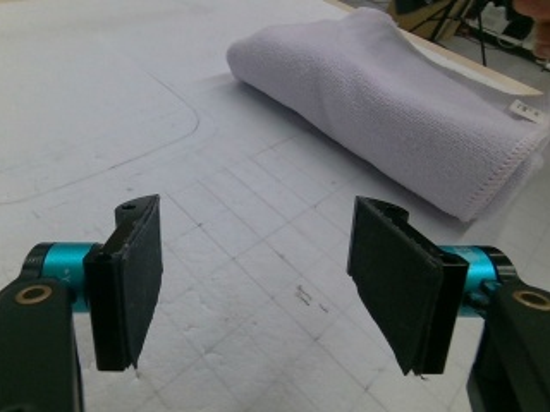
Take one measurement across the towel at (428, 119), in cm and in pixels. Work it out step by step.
Actual size ≈ 18.0 cm
Opposite edges: (250, 38), (536, 168)
Apparent size = √((536 - 250)² + (168 - 38)²) = 314 px
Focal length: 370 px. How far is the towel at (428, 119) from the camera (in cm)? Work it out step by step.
Distance = focal length · actual size / apparent size = 370 · 18.0 / 314 = 21.2 cm
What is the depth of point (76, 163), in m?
0.19
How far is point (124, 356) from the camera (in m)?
0.07
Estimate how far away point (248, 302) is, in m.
0.15
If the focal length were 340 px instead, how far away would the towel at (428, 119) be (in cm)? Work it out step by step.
Distance = focal length · actual size / apparent size = 340 · 18.0 / 314 = 19.5 cm
